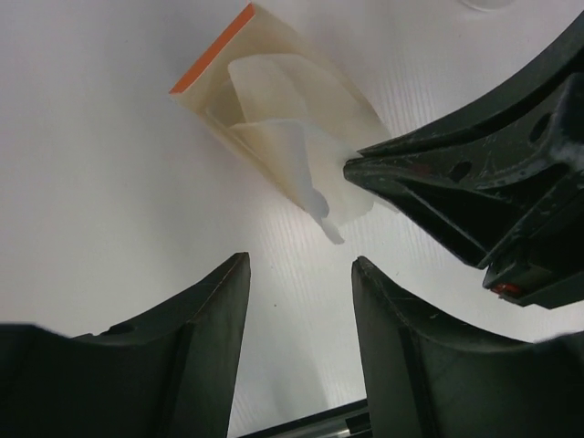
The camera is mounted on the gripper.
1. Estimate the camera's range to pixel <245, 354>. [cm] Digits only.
33.0
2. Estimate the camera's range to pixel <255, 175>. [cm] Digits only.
29.1
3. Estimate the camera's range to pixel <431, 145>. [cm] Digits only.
14.4
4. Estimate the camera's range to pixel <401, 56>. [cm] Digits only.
28.1
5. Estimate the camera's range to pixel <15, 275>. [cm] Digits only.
28.8
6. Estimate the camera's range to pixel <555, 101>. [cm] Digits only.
8.6
